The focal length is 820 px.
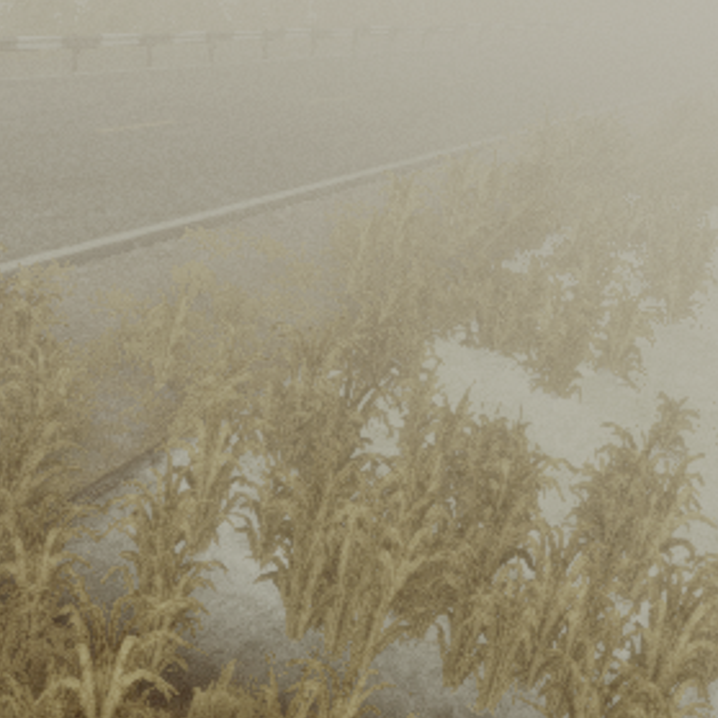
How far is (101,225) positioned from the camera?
1334cm

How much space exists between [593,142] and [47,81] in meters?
12.2

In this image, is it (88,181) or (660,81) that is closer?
(88,181)

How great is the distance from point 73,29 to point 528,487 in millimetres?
17715

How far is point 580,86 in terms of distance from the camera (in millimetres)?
28063

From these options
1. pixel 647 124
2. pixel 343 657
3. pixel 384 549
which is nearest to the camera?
pixel 384 549

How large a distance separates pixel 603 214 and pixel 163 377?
31.8 feet

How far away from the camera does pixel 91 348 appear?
420 inches

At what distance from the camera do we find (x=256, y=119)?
60.6 ft

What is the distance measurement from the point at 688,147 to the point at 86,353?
16869 millimetres

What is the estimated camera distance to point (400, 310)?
433 inches

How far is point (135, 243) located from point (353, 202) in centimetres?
456

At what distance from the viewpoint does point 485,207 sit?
14.7m

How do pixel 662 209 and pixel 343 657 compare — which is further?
pixel 662 209

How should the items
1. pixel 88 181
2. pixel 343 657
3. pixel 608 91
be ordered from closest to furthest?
1. pixel 343 657
2. pixel 88 181
3. pixel 608 91

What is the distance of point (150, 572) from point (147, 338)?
125 inches

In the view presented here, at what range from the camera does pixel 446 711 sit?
7.81 metres

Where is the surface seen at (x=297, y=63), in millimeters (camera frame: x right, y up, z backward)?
(-1803, 8778, -23744)

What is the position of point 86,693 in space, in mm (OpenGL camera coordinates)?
(-1701, -2093, -6341)

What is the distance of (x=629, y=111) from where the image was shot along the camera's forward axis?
26958 mm

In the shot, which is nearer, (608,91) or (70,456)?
(70,456)
